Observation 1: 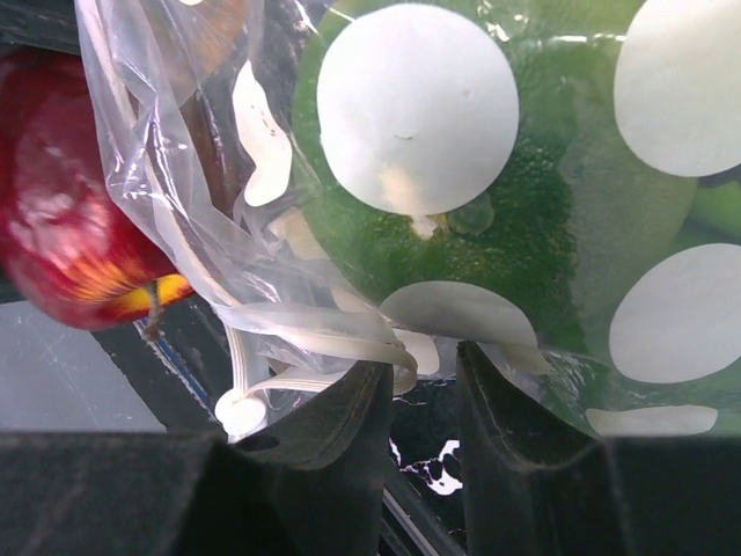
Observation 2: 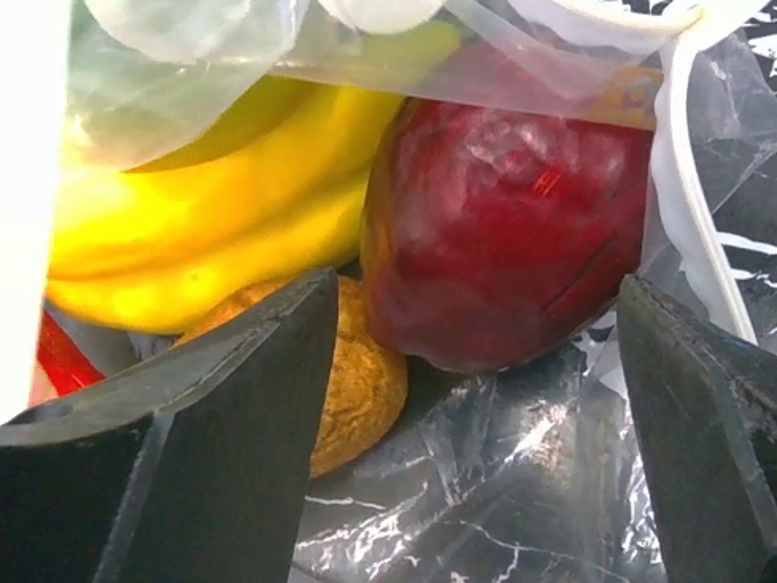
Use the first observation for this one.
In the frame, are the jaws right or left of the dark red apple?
right
